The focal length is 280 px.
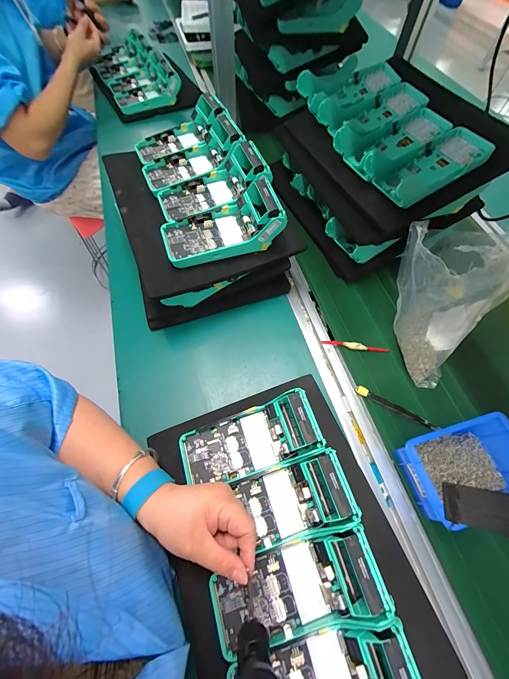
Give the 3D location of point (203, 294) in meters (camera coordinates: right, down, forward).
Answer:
(-0.081, -0.071, 0.449)

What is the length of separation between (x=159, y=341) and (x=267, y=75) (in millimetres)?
719

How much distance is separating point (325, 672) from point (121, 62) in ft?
4.44

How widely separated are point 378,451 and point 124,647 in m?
0.34

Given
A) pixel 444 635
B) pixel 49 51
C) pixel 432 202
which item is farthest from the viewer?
pixel 49 51

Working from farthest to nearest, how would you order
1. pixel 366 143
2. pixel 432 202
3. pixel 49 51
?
pixel 49 51, pixel 366 143, pixel 432 202

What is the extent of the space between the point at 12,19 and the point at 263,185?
0.78 meters

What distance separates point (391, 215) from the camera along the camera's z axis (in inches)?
16.94

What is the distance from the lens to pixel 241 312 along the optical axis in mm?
484

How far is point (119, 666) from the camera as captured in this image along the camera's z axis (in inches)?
8.28

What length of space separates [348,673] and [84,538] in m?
0.29

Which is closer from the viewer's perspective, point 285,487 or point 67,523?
point 67,523

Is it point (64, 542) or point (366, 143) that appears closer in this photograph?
point (64, 542)

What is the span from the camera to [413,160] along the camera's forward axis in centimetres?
44.7

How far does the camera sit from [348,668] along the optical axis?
282 millimetres

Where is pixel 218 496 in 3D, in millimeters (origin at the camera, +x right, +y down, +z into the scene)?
(-34, 150, 271)

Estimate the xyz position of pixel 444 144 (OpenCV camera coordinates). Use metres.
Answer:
(0.295, -0.302, 0.440)

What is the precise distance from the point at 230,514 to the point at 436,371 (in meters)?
0.37

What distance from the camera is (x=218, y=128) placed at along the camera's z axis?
1.600ft

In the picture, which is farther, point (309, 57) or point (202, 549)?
point (309, 57)

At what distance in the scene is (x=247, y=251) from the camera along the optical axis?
16.62 inches

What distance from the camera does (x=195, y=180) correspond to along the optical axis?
1.522ft

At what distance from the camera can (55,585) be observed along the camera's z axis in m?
0.19
